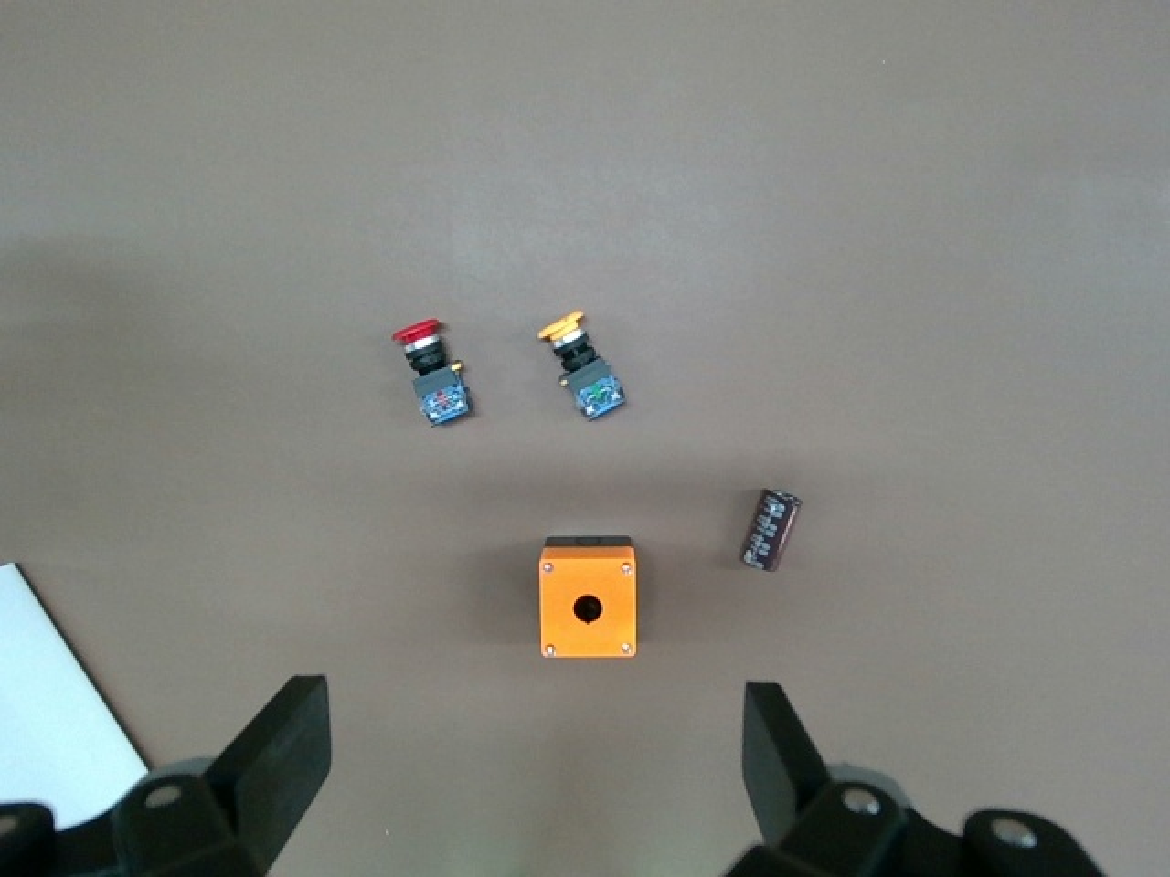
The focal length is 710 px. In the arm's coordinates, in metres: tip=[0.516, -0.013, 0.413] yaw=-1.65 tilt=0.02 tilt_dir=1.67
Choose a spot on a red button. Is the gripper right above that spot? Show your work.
Red button: pixel (426, 377)
Spot straight below the gripper: (583, 453)
Error right in the image ≈ -0.119 m
Error up in the image ≈ 0.064 m
Image right, in the arm's axes = (cos(yaw), sin(yaw)) = (cos(-1.65), sin(-1.65)) = (-0.079, -0.997)
Image up, in the arm's axes = (-sin(yaw), cos(yaw)) = (0.997, -0.079)
Move = error right × image right + error up × image up = -0.119 × (-0.079, -0.997) + 0.064 × (0.997, -0.079) = (0.073, 0.114) m
Goal = tip + move = (0.516, -0.013) + (0.073, 0.114) = (0.589, 0.101) m
Distance to move = √(0.073² + 0.114²) = 0.135 m
Lined up (within 0.02 m)? 0.135 ≥ 0.02, so no
